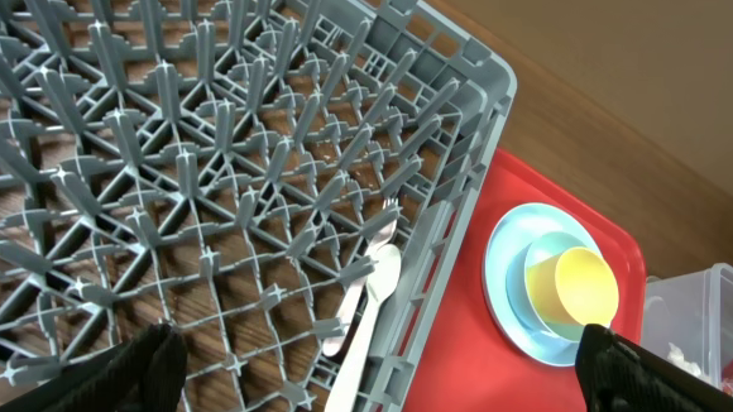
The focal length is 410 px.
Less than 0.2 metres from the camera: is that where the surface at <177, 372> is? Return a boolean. True
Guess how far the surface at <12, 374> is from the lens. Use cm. Roughly 27.1 centimetres.
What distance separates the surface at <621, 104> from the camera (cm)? Roughly 61.4 centimetres.
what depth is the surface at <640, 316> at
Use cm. Roughly 49.8 centimetres.
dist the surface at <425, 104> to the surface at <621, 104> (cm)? Roughly 34.9 centimetres.
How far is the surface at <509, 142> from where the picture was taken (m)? Roughly 0.536 metres.
